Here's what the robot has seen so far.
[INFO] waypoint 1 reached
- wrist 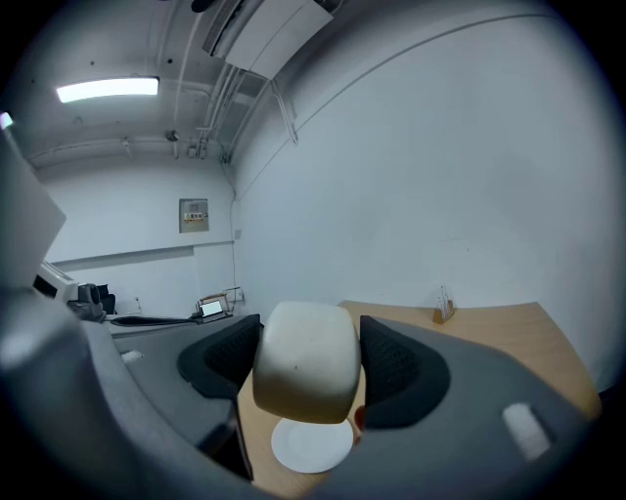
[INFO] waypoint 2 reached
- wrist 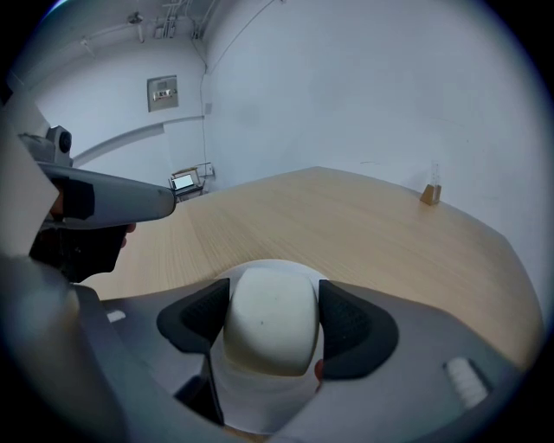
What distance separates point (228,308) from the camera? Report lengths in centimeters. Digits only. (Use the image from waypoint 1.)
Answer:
174
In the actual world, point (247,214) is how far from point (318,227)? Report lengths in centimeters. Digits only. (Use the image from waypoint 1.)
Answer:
126
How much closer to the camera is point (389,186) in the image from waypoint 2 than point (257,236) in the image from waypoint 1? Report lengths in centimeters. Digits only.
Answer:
125
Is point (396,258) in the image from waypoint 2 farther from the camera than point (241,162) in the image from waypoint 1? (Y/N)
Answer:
N
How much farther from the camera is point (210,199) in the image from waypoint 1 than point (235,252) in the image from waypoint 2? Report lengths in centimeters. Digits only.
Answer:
171
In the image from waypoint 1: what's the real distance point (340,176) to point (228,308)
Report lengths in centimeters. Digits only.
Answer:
201
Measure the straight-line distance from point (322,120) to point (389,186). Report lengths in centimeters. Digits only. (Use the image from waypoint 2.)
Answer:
43
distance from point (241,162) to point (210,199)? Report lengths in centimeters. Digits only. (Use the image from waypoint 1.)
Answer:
72
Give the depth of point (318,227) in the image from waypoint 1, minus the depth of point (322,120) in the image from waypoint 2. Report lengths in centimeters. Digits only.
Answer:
42
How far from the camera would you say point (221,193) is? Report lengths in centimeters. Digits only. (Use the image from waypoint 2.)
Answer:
44
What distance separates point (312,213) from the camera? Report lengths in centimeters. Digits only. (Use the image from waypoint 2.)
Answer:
30
